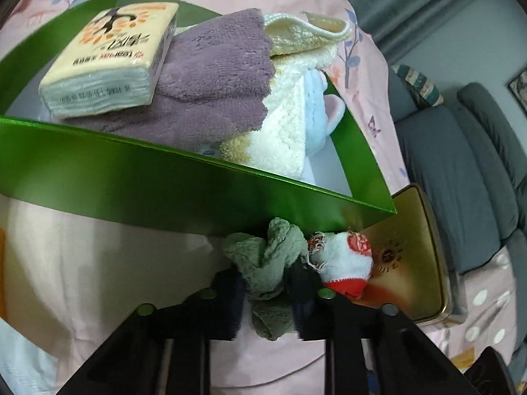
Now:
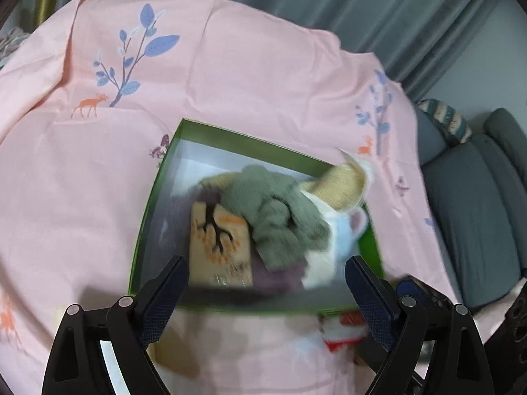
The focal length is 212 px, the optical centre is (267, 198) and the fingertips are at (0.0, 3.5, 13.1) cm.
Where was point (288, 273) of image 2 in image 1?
[227, 108]
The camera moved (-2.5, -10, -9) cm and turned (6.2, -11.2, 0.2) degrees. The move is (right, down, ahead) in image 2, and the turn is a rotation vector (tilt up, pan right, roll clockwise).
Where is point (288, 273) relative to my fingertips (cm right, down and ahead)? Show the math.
In image 1: (227, 108)
Lens distortion: small
With the camera's turn undone = (227, 108) rotated by (-6.2, 11.2, -0.2) degrees = (269, 135)
Disparity in y = 135 - 273 = -138 px
Pixels from centre = 135 - 198 = -63 px
Depth = (focal length * move down - pixels from centre * move ahead) / disparity = (212 * (-10) - (-63) * (-9)) / (-138) = (-2120 - 567) / (-138) = -2687 / (-138) = 19.5 cm
Right of the camera ~ 2.0 cm
Down from the camera ~ 7.2 cm
Offset = (right, down, depth) - fingertips = (2.0, 7.2, 19.5) - (0.0, 3.5, 13.1) = (2.0, 3.7, 6.4) cm
Between the fingers? no
